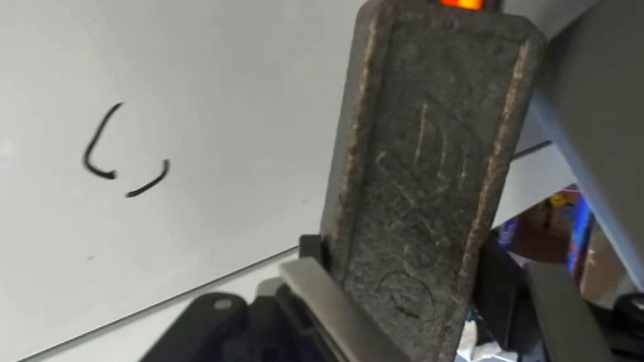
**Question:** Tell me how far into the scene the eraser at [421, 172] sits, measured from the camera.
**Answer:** 0.143 m.

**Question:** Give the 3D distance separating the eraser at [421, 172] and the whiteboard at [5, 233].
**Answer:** 0.266 m.

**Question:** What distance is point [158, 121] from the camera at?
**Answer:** 0.322 m.

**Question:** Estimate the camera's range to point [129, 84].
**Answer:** 0.301 m.

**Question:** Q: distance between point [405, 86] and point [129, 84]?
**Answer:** 0.220 m.

